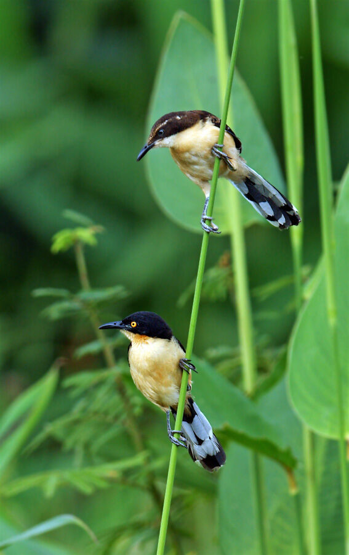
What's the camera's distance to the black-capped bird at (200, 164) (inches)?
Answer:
Approximately 41 in
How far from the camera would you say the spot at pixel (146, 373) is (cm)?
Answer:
Approximately 105 cm
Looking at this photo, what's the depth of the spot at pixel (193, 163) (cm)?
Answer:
Approximately 104 cm
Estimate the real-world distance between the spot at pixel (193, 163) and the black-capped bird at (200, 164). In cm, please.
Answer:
Approximately 1 cm
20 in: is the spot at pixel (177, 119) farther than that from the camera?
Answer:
Yes
